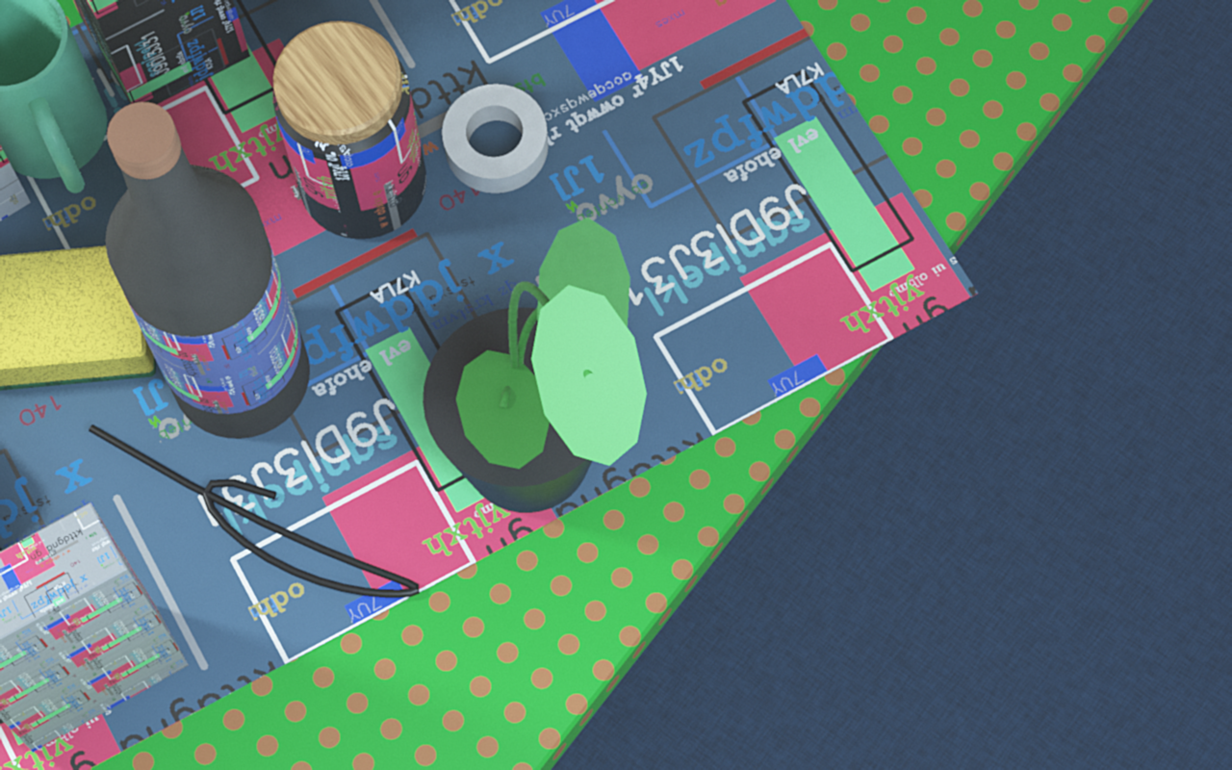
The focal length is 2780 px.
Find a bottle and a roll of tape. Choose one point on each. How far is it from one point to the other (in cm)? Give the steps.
Bottle: at (202, 282), depth ≈ 132.3 cm
Roll of tape: at (482, 112), depth ≈ 155.7 cm
Difference across the image ≈ 16.0 cm
Depth difference = 155.7 - 132.3 = 23.4 cm
Total distance = √(difference across the image² + depth difference²) = √(16.0² + 23.4²) = 28.3 cm
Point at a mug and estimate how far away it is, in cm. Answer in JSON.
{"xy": [48, 104], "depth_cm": 149.0}
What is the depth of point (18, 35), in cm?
153.5
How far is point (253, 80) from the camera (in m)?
1.583
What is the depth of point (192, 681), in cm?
146.0
